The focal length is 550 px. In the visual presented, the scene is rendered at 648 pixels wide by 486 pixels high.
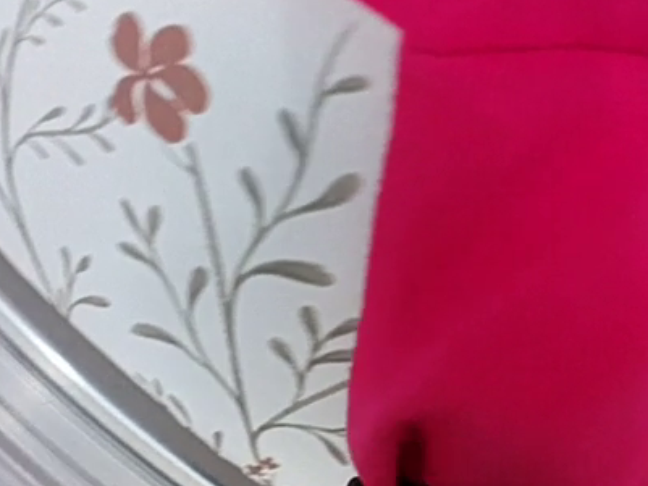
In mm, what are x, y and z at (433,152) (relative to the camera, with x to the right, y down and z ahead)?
(13, -11, 66)

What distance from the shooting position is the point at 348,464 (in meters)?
0.101

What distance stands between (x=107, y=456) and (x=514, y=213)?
116 millimetres

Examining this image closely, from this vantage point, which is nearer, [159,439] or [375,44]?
[375,44]

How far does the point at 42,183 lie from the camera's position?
0.295ft

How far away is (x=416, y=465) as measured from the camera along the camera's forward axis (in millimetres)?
86

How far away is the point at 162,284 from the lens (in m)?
0.092

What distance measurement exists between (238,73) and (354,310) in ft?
0.127

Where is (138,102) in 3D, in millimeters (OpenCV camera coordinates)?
(-28, -20, 77)

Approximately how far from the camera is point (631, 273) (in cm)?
6.3

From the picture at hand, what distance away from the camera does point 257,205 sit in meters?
0.079

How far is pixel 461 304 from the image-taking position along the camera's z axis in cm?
7.2

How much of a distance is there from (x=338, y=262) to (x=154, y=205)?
3.1cm

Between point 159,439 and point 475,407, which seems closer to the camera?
point 475,407

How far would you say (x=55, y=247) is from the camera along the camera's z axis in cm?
9.6

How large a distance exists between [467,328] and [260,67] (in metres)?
0.045

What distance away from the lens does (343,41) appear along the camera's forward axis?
0.064 meters

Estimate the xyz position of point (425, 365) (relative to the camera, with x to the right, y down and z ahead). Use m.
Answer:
(0.015, 0.018, 0.078)

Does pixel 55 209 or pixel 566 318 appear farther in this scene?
pixel 55 209

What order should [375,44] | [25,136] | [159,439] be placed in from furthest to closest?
1. [159,439]
2. [25,136]
3. [375,44]

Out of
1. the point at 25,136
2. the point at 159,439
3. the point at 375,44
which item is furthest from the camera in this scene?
the point at 159,439

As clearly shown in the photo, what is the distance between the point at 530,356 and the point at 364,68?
1.77 inches
